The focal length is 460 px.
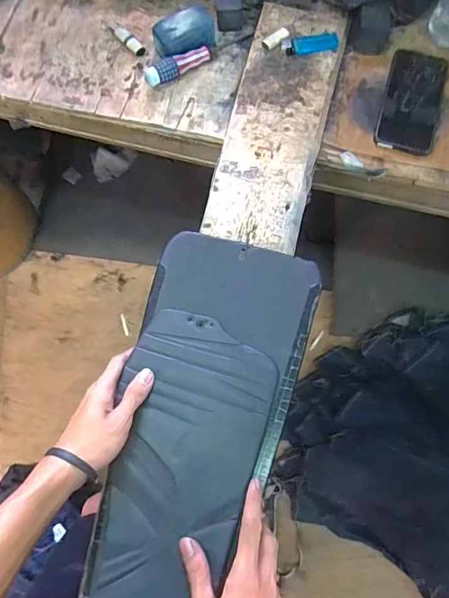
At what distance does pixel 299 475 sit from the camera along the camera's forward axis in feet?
4.22

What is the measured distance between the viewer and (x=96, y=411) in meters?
0.47

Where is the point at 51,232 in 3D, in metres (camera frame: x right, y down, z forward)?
(-0.574, -0.222, 1.515)

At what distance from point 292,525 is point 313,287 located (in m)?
0.97

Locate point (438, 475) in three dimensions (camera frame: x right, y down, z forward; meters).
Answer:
(0.516, 0.425, 1.099)

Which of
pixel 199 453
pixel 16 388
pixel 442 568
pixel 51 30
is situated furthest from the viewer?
pixel 16 388

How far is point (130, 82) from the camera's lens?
0.67 meters

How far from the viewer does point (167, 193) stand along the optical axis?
1.48 meters

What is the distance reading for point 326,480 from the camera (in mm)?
1269

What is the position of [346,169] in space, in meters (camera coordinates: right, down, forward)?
(0.168, -0.179, 0.629)

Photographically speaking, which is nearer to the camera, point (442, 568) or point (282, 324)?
point (282, 324)

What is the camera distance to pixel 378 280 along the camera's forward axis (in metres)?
1.36

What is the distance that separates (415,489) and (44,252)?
4.254 feet

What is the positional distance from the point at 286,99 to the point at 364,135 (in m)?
0.12

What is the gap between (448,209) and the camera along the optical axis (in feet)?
2.28

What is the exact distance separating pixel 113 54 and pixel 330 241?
2.987 feet

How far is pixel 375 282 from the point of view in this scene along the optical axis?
136.1cm

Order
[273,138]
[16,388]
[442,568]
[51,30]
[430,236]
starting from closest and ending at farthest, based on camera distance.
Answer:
1. [273,138]
2. [51,30]
3. [442,568]
4. [430,236]
5. [16,388]

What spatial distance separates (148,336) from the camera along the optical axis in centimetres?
52.9

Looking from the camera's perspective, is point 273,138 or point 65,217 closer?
point 273,138

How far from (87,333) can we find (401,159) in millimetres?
1117

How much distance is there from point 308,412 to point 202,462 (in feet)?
2.83

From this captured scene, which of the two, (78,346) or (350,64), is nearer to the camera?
(350,64)
